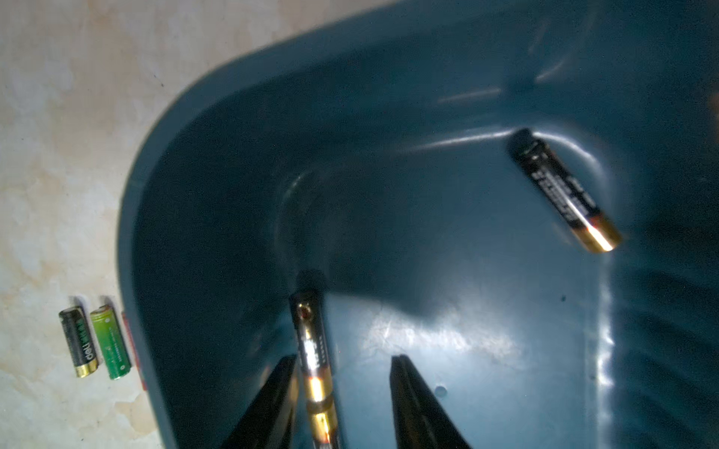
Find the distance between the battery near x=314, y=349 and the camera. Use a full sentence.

The camera is separated from the battery near x=314, y=349 by 119 mm.

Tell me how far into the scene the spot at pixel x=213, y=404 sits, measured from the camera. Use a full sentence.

The distance between the lens and the spot at pixel x=213, y=404 is 86 mm.

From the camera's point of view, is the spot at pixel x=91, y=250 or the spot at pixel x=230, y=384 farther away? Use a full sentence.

Looking at the spot at pixel x=230, y=384 and the spot at pixel x=91, y=250, the one further back is the spot at pixel x=91, y=250.

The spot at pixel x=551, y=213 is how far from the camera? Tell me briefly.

The spot at pixel x=551, y=213 sits 96 mm from the camera.

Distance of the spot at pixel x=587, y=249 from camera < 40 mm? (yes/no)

No.

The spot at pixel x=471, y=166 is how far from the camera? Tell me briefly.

The spot at pixel x=471, y=166 sits 99 mm from the camera.

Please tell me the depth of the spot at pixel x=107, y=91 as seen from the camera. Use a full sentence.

From the viewpoint of this photo, the spot at pixel x=107, y=91 is 132 mm away.

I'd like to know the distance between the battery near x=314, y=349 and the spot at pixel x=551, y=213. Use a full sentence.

The distance separating the battery near x=314, y=349 and the spot at pixel x=551, y=213 is roughly 114 mm.

